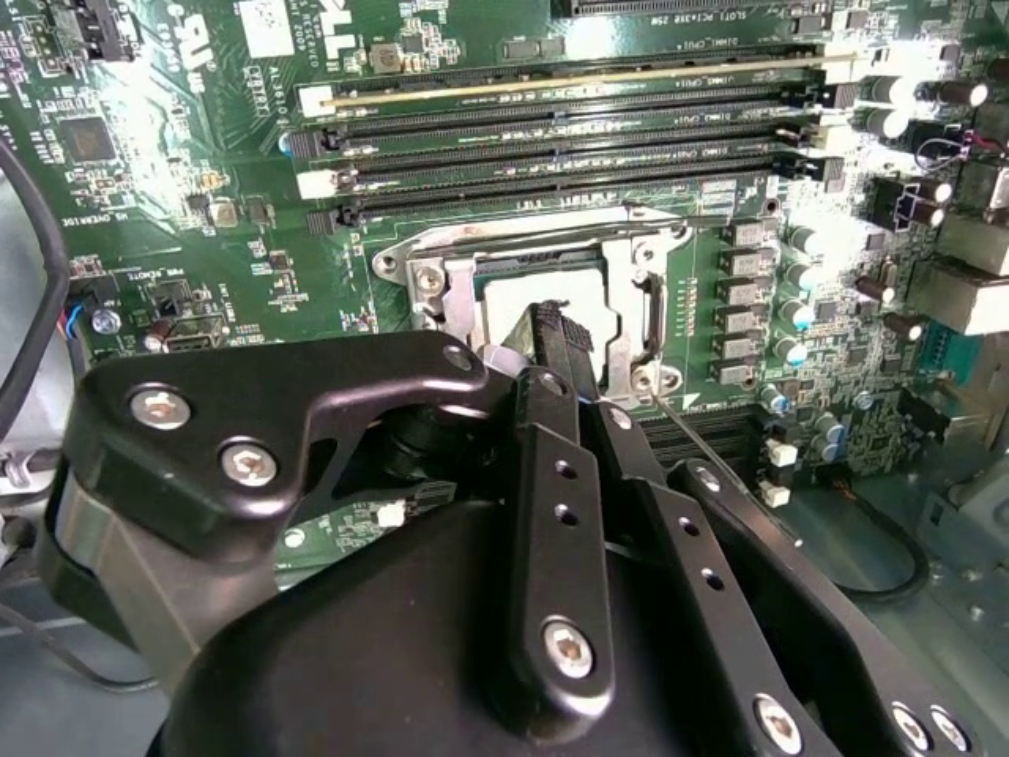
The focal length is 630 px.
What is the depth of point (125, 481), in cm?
6.8
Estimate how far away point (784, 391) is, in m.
0.237
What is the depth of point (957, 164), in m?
0.199
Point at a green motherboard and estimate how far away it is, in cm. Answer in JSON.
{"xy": [264, 169], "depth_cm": 17.7}
